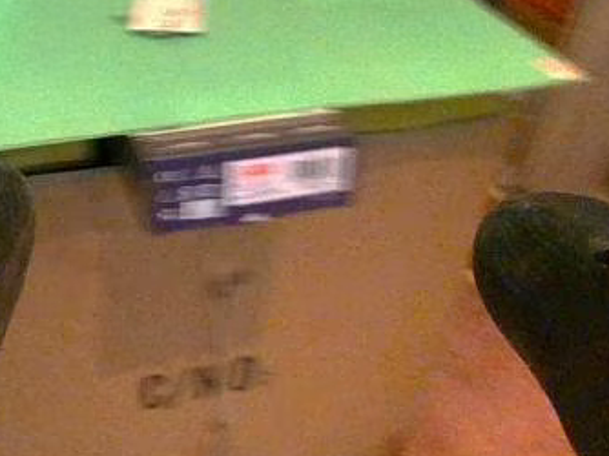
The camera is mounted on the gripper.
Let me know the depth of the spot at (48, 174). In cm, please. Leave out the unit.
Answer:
46.1
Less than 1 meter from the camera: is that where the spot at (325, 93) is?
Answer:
Yes.
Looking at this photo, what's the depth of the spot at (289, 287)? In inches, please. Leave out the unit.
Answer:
23.5
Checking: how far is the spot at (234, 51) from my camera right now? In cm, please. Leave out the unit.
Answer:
50.7
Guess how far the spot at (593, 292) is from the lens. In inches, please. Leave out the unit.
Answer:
3.3
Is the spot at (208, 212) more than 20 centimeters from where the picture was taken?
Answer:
Yes.
